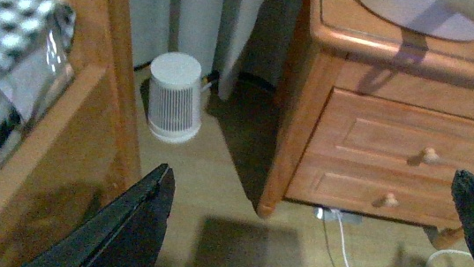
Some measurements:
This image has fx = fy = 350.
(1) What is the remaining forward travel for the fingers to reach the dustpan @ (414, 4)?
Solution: Approximately 34.2 centimetres
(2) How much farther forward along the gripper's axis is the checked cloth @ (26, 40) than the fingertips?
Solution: Approximately 21.7 centimetres
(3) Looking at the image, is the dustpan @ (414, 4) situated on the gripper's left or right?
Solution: Right
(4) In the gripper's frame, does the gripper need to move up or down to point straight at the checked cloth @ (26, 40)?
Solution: Down
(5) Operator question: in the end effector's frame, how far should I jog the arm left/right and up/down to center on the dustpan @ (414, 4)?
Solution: Right: 15.0 centimetres and down: 3.4 centimetres
